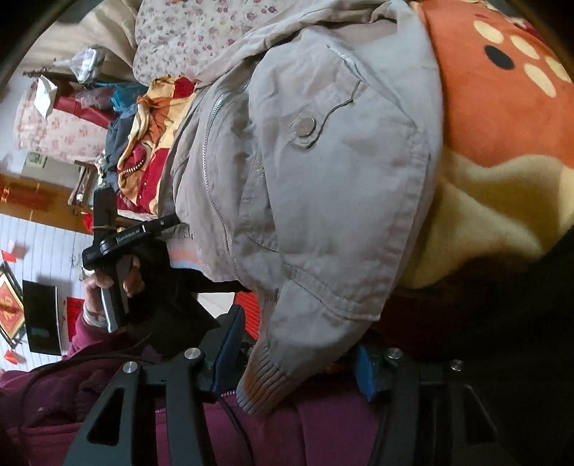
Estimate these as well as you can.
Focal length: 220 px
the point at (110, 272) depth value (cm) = 23
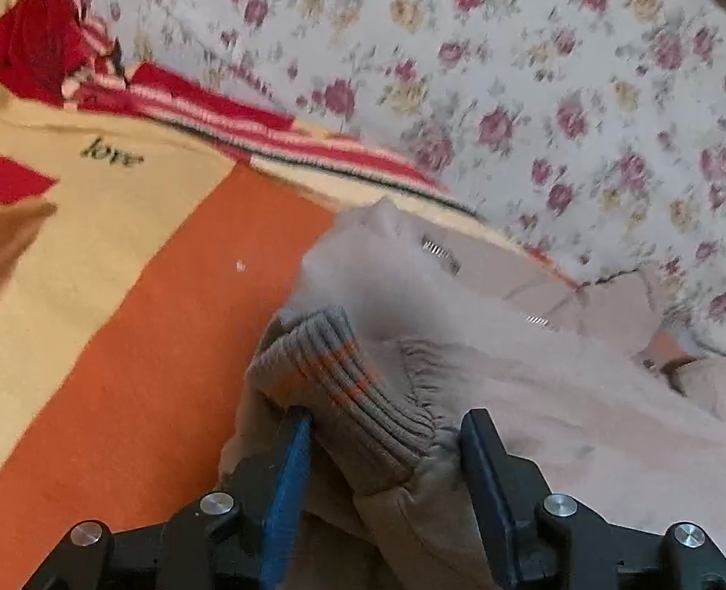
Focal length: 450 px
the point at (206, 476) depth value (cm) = 15
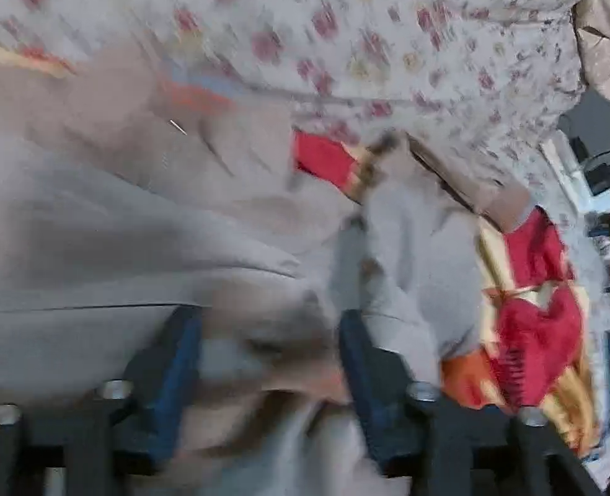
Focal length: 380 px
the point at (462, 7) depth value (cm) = 38
